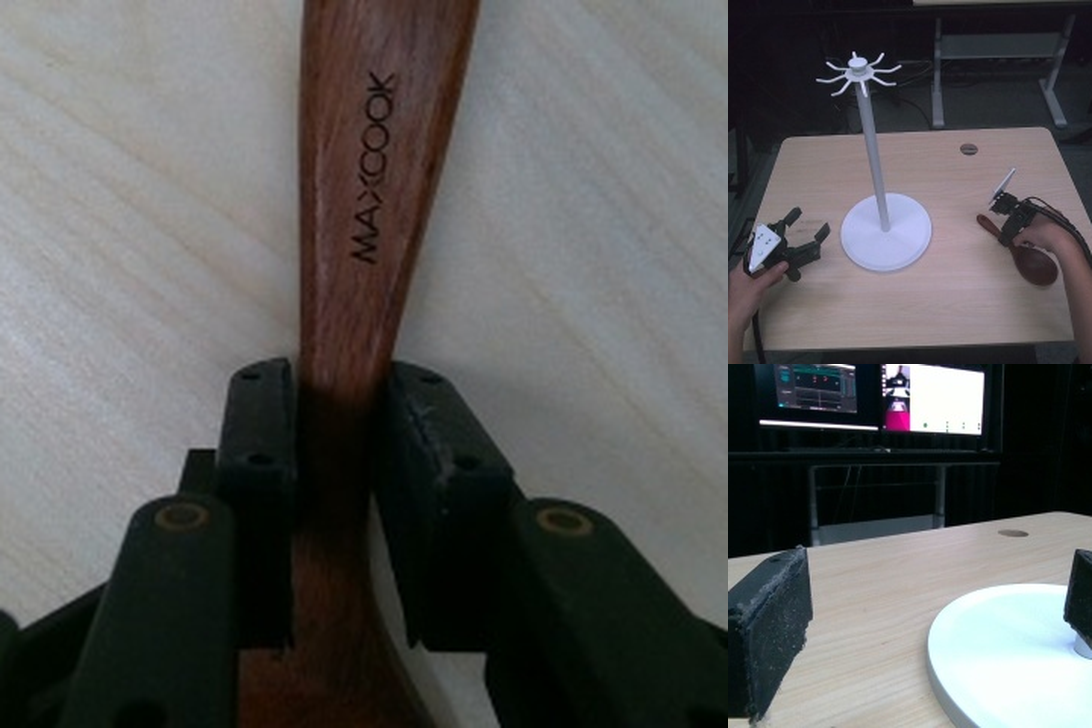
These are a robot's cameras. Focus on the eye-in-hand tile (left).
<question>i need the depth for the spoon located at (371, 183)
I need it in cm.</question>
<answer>I'd estimate 8.0 cm.</answer>
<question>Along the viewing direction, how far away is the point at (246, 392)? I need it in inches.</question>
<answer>About 3.2 in from the camera.</answer>
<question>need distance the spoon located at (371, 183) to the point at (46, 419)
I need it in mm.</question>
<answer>Straight line: 68 mm.</answer>
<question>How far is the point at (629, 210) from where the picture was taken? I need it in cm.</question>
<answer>Roughly 11.1 cm.</answer>
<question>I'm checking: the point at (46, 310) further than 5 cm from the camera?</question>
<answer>yes</answer>
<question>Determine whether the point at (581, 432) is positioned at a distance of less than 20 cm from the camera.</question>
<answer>yes</answer>
